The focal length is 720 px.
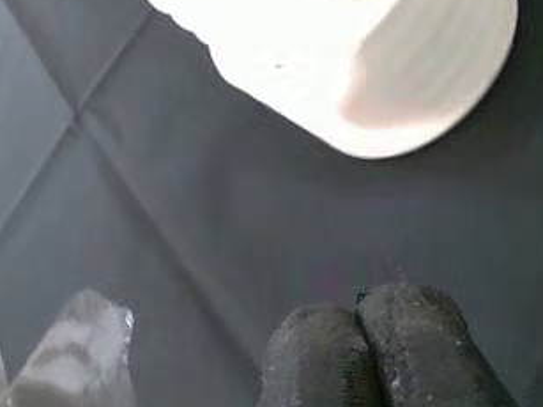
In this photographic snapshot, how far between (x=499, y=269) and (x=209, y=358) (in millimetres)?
89

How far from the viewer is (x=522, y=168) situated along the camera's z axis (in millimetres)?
161

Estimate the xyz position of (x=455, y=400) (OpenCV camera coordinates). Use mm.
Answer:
(17, 18, 65)

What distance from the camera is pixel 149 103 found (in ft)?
0.915

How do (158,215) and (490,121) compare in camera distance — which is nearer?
(490,121)

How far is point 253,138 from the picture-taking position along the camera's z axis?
0.228 meters

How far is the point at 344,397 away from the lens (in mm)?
67

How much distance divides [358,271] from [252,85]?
53mm

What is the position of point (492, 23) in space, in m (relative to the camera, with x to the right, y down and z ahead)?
(0.051, -0.041, 0.165)

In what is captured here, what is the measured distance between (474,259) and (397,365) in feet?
0.311

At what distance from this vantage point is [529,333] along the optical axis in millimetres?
145

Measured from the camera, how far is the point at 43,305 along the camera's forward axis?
11.06 inches

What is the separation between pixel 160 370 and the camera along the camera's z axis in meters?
0.218

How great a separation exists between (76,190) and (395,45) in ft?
0.584

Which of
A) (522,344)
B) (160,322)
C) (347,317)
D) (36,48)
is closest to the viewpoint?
(347,317)

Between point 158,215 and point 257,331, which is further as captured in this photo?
point 158,215

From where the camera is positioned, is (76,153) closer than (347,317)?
No

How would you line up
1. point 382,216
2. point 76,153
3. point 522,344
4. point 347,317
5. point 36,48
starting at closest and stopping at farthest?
point 347,317, point 522,344, point 382,216, point 76,153, point 36,48

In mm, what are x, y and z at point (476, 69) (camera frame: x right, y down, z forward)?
(48, -31, 167)

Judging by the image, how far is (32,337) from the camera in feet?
0.913

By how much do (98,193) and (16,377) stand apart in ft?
0.248

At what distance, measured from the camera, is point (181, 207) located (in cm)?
24.0
